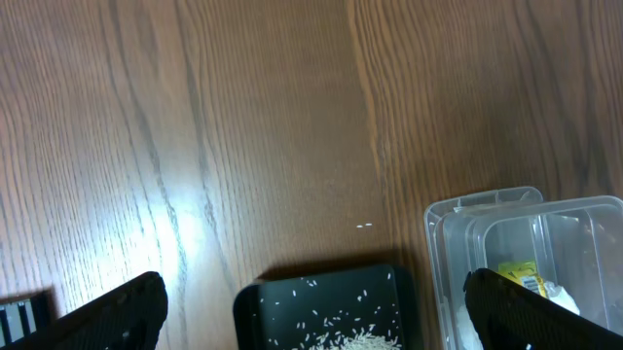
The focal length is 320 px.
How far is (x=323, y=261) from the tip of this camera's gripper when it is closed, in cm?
27.6

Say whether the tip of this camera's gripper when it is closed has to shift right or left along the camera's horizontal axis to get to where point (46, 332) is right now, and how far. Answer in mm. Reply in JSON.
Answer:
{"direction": "left", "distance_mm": 51}

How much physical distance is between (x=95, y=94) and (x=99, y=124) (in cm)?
3.5

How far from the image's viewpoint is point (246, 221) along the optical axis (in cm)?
36.0

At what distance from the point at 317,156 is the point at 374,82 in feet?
0.356

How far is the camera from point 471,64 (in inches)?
14.68

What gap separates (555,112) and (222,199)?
408 mm

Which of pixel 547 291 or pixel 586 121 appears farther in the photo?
pixel 586 121

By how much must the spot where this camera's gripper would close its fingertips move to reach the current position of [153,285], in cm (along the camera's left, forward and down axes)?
(4.4, -0.6, -0.3)

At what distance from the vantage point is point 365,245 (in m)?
0.366

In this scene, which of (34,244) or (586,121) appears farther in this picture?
(586,121)

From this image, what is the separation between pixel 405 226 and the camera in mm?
368

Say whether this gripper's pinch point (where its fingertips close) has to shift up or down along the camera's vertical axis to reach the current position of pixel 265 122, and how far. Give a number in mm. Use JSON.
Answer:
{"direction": "up", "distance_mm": 94}

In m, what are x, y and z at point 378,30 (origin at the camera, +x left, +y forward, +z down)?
(-0.075, 0.368, -0.170)

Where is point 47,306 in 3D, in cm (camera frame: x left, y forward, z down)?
(29.8, 34.9, 14.6)

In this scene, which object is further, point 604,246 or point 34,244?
point 604,246

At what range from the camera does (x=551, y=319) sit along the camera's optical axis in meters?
0.063

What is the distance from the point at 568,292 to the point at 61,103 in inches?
24.61

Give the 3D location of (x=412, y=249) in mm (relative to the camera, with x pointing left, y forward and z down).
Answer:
(-115, 368, 86)

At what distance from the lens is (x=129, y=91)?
35.6 cm

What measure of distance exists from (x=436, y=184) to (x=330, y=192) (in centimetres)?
12.5

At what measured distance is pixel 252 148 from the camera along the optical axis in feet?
1.184

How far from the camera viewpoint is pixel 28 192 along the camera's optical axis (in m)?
0.350

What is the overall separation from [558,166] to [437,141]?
0.498ft

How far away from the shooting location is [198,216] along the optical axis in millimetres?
358
